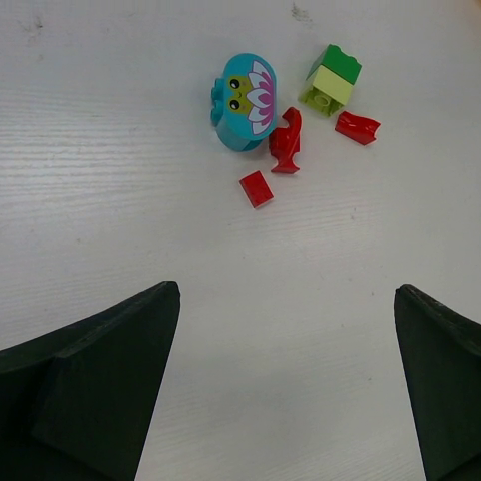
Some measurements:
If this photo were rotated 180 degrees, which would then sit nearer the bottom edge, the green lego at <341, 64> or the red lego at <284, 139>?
the green lego
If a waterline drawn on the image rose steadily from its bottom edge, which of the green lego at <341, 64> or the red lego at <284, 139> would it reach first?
the red lego
